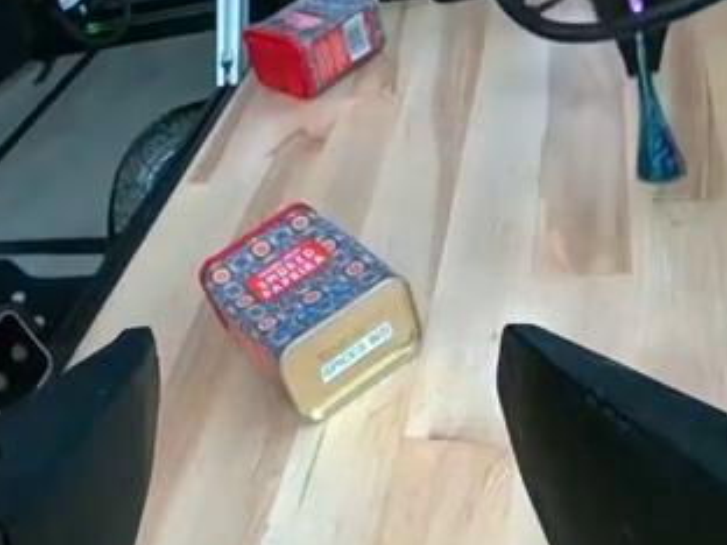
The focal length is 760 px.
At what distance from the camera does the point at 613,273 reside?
1.158 ft

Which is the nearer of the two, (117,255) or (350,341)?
(350,341)

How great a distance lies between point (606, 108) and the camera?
1.463 ft

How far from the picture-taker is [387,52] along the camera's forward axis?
0.564m

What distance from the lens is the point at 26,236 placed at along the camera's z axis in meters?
2.110

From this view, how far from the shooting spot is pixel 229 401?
346mm

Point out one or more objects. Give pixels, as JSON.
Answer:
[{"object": "utensil", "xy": [653, 115]}]

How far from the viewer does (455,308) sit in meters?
0.358

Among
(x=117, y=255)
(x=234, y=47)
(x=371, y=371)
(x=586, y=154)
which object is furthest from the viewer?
(x=234, y=47)

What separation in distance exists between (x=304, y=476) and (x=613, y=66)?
12.62 inches

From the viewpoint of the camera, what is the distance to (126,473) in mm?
89

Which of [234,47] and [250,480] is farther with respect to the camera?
[234,47]

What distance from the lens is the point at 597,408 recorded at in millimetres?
91

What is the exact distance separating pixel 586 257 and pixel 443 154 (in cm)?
12.0

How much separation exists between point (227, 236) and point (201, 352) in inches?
3.55

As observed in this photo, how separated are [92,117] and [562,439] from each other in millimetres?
2770

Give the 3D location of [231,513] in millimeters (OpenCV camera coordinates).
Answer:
(-53, 96, 303)

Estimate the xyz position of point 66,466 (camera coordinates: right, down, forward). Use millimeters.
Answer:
(-28, 18, 69)
